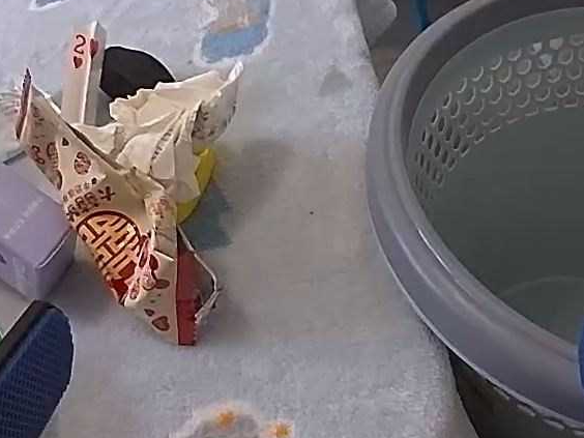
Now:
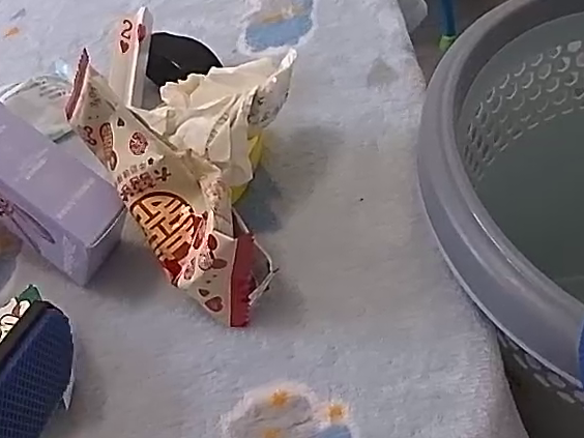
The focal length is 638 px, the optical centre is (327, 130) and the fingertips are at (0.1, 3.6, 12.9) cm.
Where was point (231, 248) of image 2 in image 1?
[172, 268]
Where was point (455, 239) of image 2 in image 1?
[399, 254]
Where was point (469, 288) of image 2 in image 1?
[414, 303]
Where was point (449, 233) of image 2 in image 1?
[394, 248]
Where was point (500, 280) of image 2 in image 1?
[444, 295]
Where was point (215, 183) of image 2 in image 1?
[158, 202]
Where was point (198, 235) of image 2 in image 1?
[142, 254]
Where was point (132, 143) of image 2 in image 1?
[75, 163]
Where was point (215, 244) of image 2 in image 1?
[157, 265]
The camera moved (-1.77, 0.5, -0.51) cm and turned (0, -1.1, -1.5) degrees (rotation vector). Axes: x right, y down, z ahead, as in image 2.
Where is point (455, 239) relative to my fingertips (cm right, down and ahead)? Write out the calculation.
Match in image 1: (399, 254)
Lens distortion: small
Without the rotation = (399, 254) rotated by (0, 1.1, 1.5) degrees = (408, 256)
Disparity in x = 408 - 455 = -47 px
Pixels from centre = 408 - 327 = 81 px
Depth = (focal length × move right - pixels from centre × move ahead) / disparity = (638 × (-1.77) - 81 × (-0.51)) / (-47) = (-1129.26 - (-41.31)) / (-47) = -1087.95 / (-47) = 23.1 cm
Right of the camera = (x - centre x) × depth / focal length = (455 - 327) × 23.1 / 638 = 4.6 cm
Down from the camera = (y - centre y) × depth / focal length = (239 - 130) × 23.1 / 638 = 3.9 cm
Offset = (right, down, depth) - fingertips = (4.6, 3.9, 23.1) - (0.1, 3.6, 12.9) = (4.5, 0.3, 10.2) cm
Between the fingers? no
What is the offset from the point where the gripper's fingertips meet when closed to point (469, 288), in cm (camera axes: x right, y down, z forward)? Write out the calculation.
Match in image 1: (414, 303)
Lens distortion: small
Without the rotation = (414, 303) rotated by (0, 1.1, 1.5) degrees = (422, 306)
Disparity in x = 422 - 469 = -47 px
Pixels from centre = 422 - 327 = 95 px
Depth = (focal length × move right - pixels from centre × move ahead) / disparity = (638 × (-1.77) - 95 × (-0.51)) / (-47) = (-1129.26 - (-48.45)) / (-47) = -1080.81 / (-47) = 23.0 cm
Right of the camera ≈ 5.3 cm
Down from the camera ≈ 5.9 cm
Offset = (right, down, depth) - fingertips = (5.3, 5.9, 23.0) - (0.1, 3.6, 12.9) = (5.2, 2.3, 10.1) cm
Between the fingers? no
